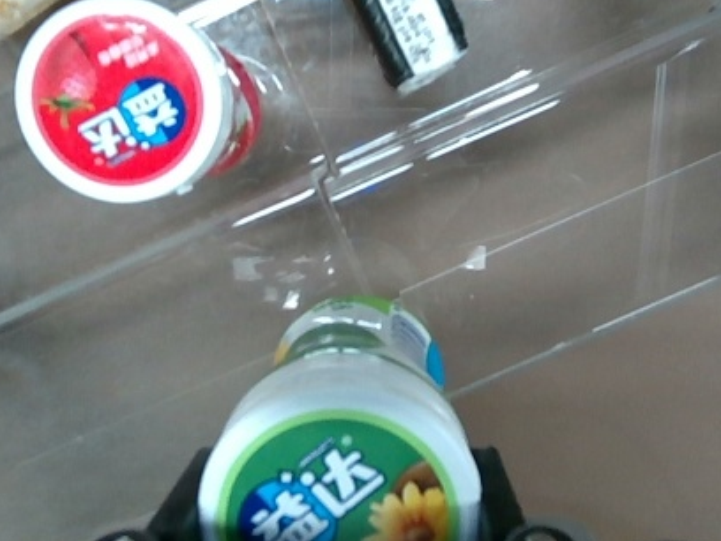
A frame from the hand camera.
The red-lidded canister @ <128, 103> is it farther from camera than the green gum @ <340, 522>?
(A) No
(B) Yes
B
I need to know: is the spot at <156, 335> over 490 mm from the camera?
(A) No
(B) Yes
A
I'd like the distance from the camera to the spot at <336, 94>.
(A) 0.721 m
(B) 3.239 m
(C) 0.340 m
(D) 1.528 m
C
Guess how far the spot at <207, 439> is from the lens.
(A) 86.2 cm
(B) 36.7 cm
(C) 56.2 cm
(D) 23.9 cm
B
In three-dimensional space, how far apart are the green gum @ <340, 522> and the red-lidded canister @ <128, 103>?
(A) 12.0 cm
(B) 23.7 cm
A
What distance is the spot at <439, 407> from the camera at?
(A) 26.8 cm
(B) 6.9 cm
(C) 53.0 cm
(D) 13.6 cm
D
